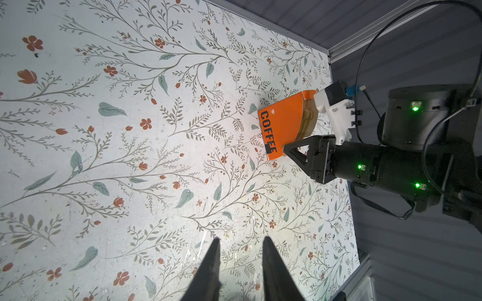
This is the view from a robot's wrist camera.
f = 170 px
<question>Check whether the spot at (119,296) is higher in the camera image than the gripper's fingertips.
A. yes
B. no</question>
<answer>B. no</answer>
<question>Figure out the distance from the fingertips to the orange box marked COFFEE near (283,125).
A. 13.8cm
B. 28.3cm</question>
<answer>B. 28.3cm</answer>
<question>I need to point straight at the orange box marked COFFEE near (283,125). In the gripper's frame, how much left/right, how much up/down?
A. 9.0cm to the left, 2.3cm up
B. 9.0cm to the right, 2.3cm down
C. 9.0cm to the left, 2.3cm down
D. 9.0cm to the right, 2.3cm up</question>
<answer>B. 9.0cm to the right, 2.3cm down</answer>
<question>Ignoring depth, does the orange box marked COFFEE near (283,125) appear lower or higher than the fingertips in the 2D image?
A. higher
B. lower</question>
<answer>A. higher</answer>
